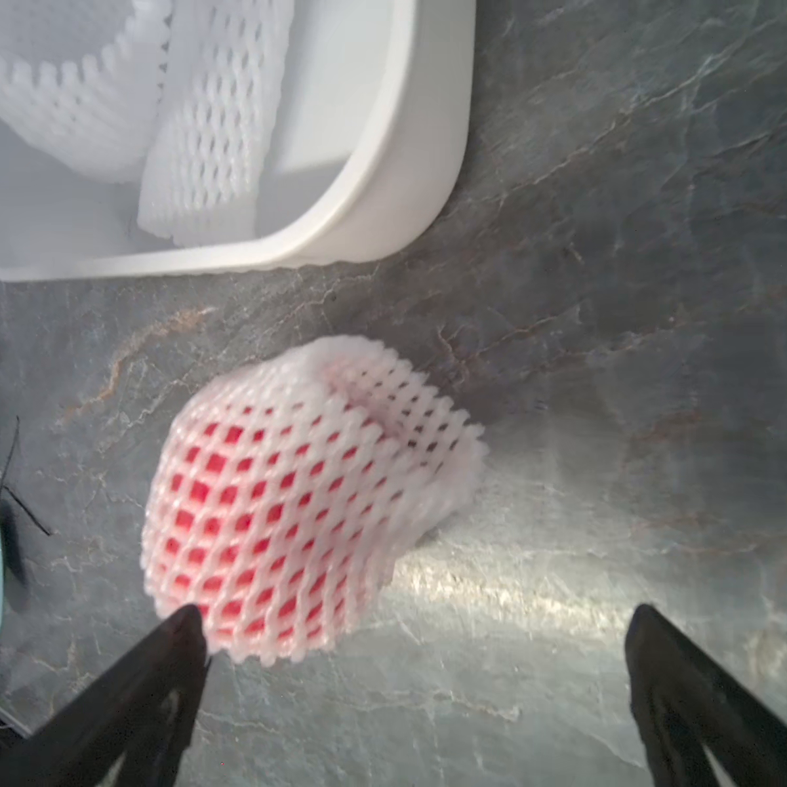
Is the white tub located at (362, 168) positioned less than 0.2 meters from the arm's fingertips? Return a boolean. true
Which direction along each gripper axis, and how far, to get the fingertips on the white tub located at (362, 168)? left 0.012 meters, up 0.083 meters, forward 0.051 meters
